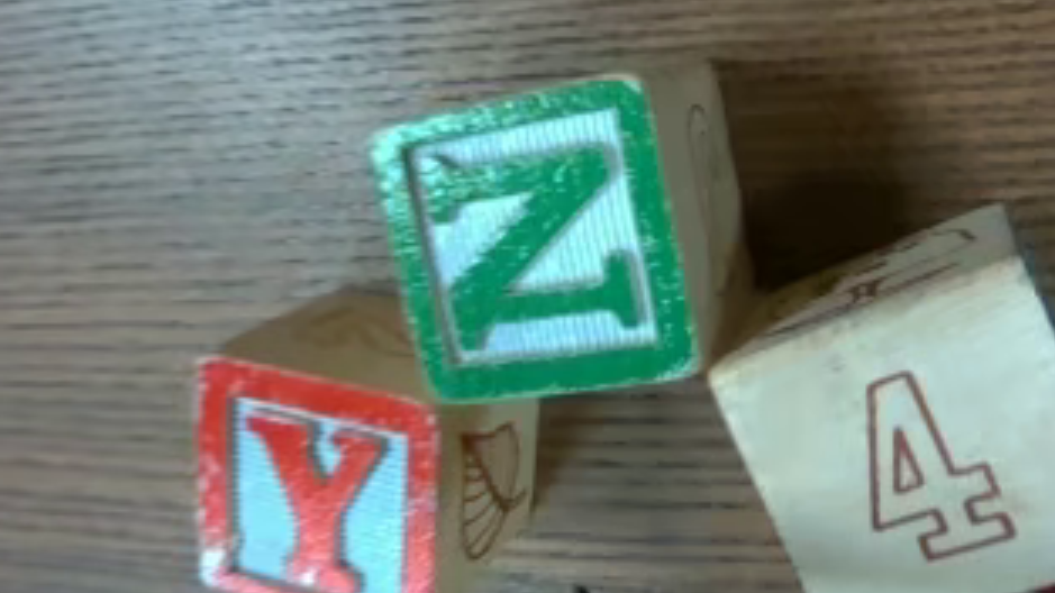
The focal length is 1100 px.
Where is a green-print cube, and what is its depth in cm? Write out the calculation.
Location: (561, 186)
Opposite edges: (540, 92), (595, 390)
Size in the image = √((595 - 540)² + (390 - 92)²) = 303 px
Physical size ≈ 2.9 cm
Distance from the camera = focal length × physical size / size in the image = 1100 × 2.9 / 303 = 10.5 cm
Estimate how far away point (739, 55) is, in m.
0.126
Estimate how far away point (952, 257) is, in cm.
10.2
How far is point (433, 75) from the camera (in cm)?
13.8
